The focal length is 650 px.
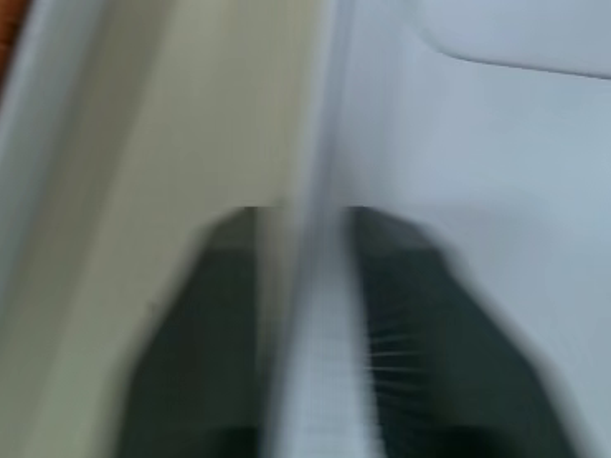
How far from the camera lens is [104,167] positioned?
0.11 m

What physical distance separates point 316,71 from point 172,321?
0.168ft

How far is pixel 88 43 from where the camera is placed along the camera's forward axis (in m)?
0.10

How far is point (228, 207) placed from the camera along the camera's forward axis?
0.11 meters

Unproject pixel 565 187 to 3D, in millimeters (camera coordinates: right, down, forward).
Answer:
(42, -7, 109)

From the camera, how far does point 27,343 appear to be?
104mm

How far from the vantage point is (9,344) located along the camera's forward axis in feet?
0.34

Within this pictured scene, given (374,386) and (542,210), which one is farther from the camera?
(542,210)

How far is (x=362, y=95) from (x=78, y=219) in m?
0.05

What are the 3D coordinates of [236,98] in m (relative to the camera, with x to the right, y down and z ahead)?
(-0.012, -0.022, 0.108)

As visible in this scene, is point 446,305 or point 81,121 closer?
point 446,305

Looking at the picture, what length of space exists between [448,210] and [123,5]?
2.51 inches

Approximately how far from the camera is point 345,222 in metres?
0.10

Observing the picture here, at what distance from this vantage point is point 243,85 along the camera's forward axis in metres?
0.11

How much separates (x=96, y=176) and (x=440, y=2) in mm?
63

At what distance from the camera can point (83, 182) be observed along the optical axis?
0.11 m

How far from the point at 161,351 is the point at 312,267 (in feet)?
0.11

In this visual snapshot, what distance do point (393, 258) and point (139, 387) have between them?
33 mm

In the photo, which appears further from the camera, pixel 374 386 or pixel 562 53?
pixel 562 53

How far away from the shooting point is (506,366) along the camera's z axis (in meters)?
0.07

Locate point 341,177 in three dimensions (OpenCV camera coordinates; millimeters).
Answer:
(5, -8, 102)
